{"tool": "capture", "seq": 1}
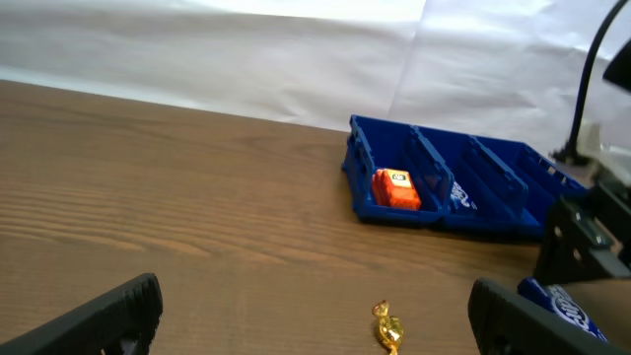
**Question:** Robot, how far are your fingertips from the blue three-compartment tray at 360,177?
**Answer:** 324mm

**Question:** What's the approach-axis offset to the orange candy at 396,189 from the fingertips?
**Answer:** 280mm

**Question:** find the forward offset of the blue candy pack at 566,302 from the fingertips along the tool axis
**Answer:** 168mm

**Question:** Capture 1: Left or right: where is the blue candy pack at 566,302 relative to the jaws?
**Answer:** right

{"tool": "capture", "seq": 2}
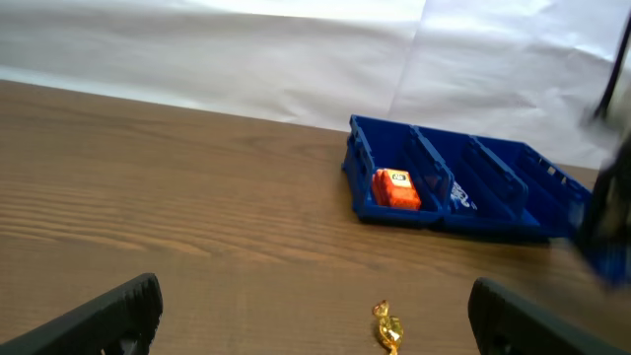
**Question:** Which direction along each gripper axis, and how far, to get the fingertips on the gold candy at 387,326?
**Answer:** right 60mm, down 159mm, forward 119mm

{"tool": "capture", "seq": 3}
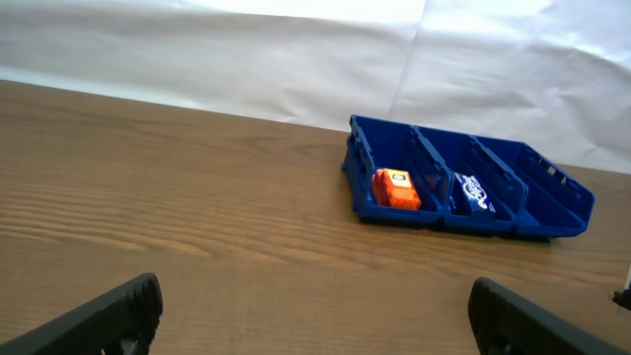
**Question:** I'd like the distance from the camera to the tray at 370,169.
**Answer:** 383mm

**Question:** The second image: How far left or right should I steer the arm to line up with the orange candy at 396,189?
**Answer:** right 90mm

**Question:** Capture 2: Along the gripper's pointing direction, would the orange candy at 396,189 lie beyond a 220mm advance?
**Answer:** yes

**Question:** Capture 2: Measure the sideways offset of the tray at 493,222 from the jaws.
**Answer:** right 213mm

